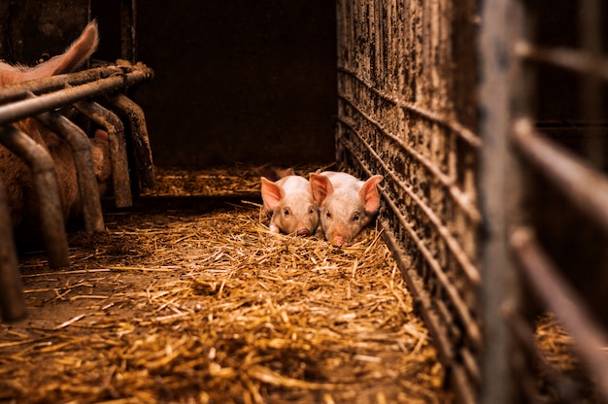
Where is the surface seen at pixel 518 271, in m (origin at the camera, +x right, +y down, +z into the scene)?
(0.58, 0.19, 1.97)

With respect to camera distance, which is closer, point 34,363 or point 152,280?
point 34,363

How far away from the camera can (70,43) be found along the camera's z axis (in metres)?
5.84

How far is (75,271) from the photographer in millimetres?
4211

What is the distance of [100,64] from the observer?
19.4 feet

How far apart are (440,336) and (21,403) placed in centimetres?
152

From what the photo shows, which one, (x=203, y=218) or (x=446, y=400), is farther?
(x=203, y=218)

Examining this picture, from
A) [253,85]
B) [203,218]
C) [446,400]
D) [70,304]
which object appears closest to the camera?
[446,400]

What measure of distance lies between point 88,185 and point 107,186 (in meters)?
2.42

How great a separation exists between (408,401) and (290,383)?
0.42 metres

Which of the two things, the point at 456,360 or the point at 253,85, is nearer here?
the point at 456,360

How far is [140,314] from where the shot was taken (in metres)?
3.49

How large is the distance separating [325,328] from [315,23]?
519 cm

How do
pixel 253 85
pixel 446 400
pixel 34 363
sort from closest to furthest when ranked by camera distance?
pixel 446 400 → pixel 34 363 → pixel 253 85

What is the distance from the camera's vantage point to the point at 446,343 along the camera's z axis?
106 inches

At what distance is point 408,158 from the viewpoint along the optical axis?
12.4 feet

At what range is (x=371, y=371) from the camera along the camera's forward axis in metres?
2.73

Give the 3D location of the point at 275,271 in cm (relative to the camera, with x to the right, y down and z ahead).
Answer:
(-16, 39, 415)

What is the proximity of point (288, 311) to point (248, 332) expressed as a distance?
359mm

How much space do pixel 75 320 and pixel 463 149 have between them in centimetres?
197

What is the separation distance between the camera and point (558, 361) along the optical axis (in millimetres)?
2764

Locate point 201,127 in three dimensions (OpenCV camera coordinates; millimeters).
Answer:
(-1126, -816, 8016)

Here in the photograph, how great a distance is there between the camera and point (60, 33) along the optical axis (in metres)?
5.86
